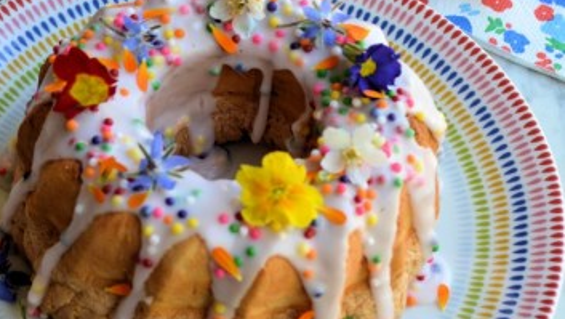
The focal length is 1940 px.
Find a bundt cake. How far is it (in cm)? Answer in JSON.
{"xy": [226, 189], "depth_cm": 92.3}
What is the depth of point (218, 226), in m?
0.916
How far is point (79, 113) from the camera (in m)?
0.952
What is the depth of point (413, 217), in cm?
95.9
